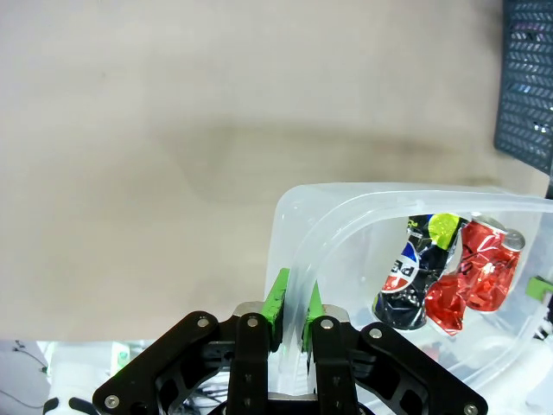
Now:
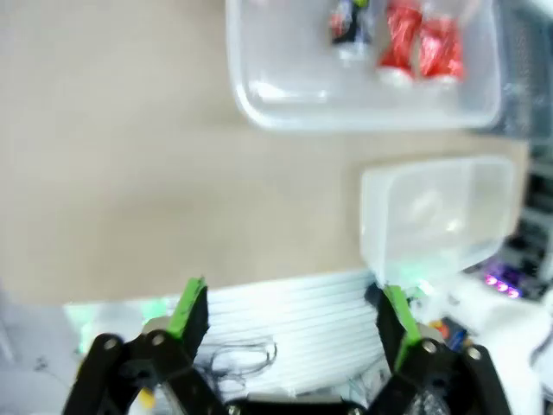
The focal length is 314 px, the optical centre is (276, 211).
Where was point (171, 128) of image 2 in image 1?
[127, 140]
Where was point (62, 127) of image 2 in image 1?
out of view
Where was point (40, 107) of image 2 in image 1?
out of view
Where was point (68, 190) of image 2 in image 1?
[5, 218]
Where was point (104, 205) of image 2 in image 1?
[48, 238]
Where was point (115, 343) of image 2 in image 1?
on the gripper
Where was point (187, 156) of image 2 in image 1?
[149, 178]
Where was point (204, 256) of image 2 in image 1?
[174, 298]
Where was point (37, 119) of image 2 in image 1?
out of view
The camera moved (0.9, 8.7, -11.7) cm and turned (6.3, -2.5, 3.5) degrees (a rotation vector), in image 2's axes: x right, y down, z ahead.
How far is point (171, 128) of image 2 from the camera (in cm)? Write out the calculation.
Same point in image 1: (127, 140)
Lens distortion: too large to triangulate
Estimated depth ≈ 41.4 cm
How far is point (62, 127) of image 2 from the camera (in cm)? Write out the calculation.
Same point in image 1: out of view, so can't triangulate
Estimated depth ≈ 36.4 cm
